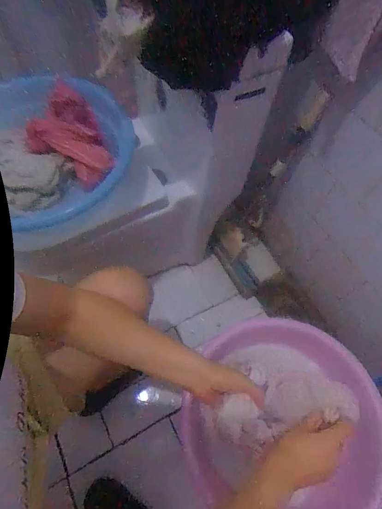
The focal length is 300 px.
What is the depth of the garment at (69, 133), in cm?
62.4
